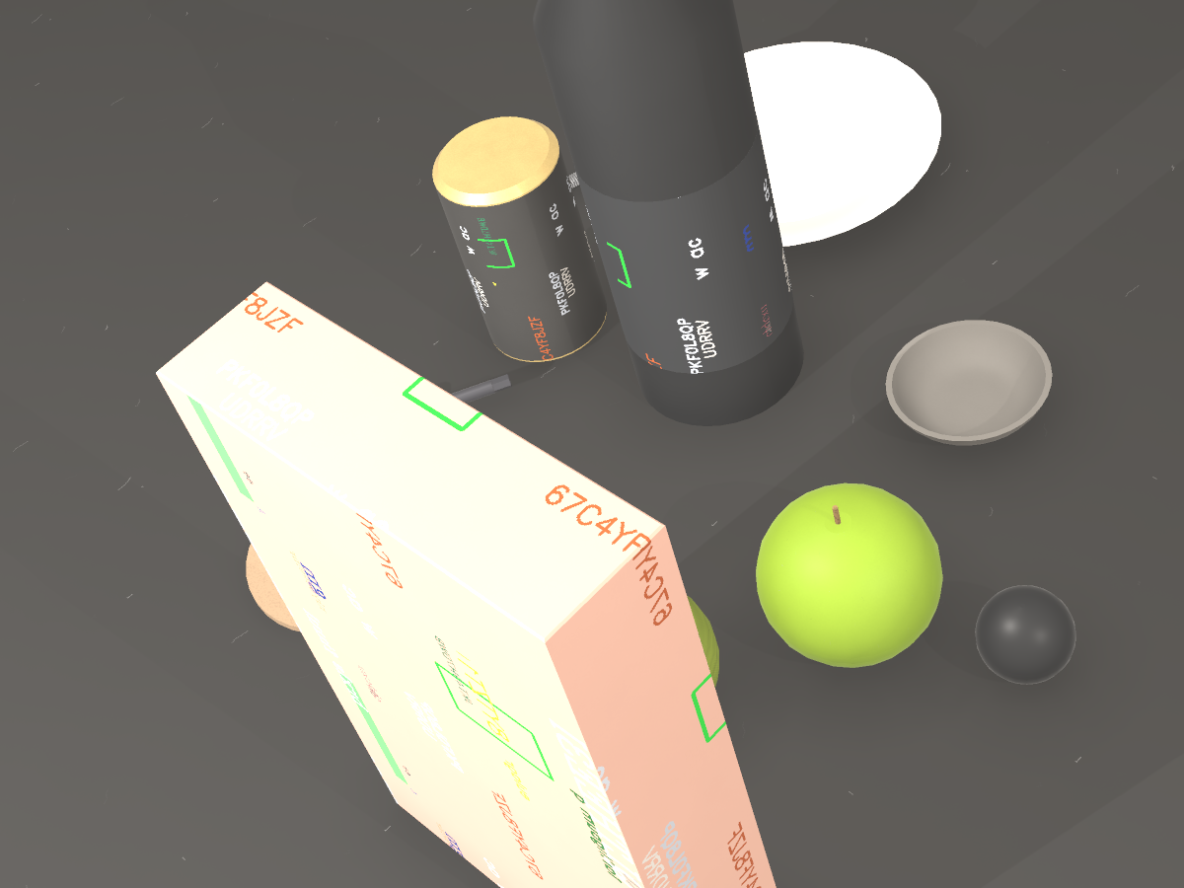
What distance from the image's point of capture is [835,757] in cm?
86.1

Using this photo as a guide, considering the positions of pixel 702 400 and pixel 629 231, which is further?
pixel 702 400

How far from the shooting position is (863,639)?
2.772 ft

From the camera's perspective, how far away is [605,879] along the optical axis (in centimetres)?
70.9

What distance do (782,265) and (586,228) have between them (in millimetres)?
189

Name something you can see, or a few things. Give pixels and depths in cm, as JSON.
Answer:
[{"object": "bowl", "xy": [969, 382], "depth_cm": 98.1}, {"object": "box", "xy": [475, 612], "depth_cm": 60.0}]

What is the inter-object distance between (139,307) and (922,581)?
1.764 ft

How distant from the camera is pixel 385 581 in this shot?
651 millimetres

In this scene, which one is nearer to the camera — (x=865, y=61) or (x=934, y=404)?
(x=934, y=404)

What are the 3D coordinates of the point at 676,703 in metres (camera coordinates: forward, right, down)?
(0.638, 0.027, 0.084)

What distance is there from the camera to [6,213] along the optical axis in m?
1.256

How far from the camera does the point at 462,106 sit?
1225 millimetres

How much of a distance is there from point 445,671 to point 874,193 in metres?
0.499

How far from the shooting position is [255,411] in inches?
25.94

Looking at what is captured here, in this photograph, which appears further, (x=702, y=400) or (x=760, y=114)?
(x=760, y=114)

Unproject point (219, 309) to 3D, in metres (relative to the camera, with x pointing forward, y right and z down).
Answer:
(1.149, -0.217, -0.078)

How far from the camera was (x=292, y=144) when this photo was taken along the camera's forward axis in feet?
4.060

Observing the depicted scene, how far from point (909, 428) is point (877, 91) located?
24.8 centimetres
